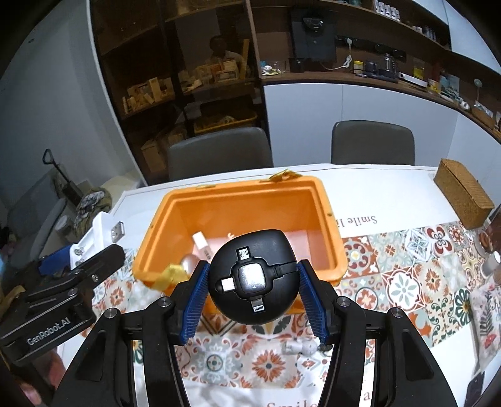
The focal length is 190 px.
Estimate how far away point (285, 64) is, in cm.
84.6
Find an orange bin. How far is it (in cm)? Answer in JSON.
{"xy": [316, 191], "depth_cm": 30.3}
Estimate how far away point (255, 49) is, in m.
0.664
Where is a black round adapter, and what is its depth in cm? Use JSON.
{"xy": [253, 276], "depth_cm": 9.9}
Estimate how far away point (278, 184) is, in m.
0.329
